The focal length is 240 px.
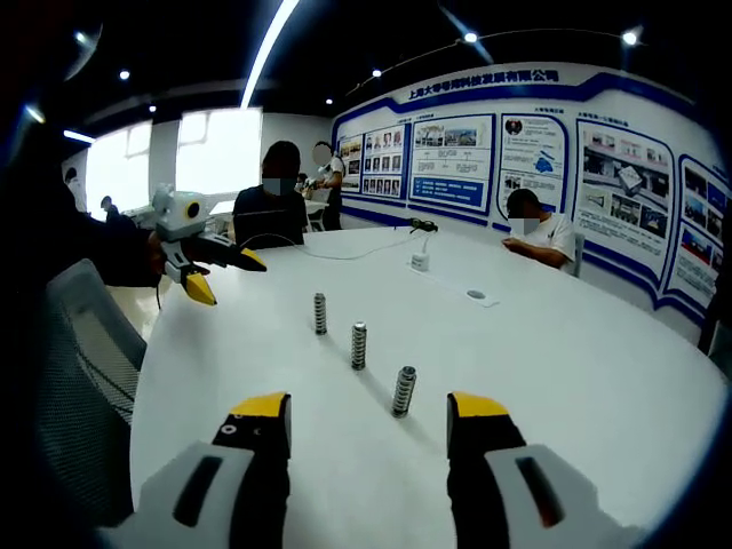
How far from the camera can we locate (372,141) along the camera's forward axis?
130.24 inches

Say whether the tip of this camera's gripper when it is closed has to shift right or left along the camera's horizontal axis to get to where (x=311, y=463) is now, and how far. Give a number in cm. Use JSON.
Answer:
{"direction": "left", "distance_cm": 5.0}

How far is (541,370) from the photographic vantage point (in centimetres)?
25.1

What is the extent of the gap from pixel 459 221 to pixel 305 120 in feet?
12.422

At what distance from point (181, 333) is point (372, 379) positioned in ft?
0.951

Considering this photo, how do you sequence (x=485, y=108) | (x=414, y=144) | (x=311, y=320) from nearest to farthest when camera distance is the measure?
(x=311, y=320) < (x=485, y=108) < (x=414, y=144)

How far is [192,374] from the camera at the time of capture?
0.692 ft

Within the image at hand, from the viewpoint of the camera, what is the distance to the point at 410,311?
0.394m

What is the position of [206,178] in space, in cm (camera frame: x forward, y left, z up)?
(329.4, 292.9, 186.9)

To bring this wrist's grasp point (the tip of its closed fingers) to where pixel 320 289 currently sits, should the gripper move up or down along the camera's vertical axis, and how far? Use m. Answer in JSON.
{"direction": "up", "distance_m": 0.049}

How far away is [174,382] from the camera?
0.625ft

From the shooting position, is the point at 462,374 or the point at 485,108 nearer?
the point at 462,374

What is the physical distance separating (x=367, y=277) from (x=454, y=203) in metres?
2.229

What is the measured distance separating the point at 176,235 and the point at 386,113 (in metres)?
3.636

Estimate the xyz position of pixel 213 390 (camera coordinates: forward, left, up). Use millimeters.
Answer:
(199, 167, -115)

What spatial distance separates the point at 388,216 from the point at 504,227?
1787 mm

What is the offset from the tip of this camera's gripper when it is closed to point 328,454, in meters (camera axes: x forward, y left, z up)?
(0.033, 0.037, -0.079)

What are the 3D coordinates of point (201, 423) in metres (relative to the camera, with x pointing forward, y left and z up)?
(0.157, 0.158, -0.133)

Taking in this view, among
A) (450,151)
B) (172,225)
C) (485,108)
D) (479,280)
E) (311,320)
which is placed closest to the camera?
(172,225)

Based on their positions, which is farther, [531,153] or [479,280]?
[531,153]

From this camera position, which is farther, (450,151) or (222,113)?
(222,113)

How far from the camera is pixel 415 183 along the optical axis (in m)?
2.781

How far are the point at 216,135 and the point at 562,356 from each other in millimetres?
4991

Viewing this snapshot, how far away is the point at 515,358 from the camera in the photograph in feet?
0.913

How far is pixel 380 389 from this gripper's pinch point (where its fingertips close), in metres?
0.120

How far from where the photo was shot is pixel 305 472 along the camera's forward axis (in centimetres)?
13.9

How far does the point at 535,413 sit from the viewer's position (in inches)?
7.35
